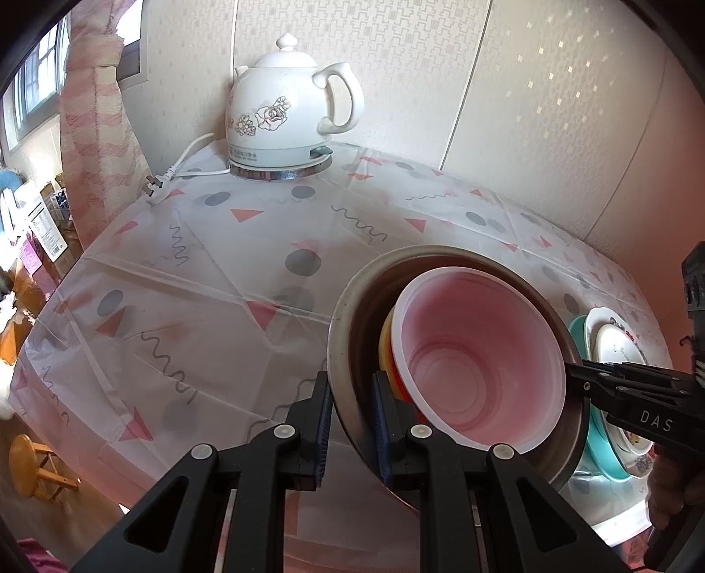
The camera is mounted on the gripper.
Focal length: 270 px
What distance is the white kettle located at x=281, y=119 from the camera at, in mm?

About 246 millimetres.

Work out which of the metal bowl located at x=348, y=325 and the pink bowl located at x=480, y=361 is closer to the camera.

The metal bowl.

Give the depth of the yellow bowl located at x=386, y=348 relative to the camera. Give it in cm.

About 12.4 centimetres.

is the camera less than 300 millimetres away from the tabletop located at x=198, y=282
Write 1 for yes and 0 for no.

1

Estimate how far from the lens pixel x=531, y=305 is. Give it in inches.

About 6.0 inches.

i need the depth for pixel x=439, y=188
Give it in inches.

About 14.2 inches.

